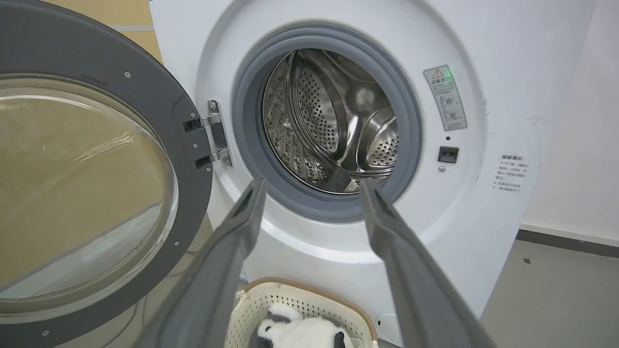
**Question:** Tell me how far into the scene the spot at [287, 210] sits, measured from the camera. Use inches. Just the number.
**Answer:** 19.8

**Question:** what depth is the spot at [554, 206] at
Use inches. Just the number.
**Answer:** 27.0

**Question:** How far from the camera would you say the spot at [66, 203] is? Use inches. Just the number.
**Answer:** 11.9

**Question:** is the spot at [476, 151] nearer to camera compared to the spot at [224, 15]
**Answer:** yes

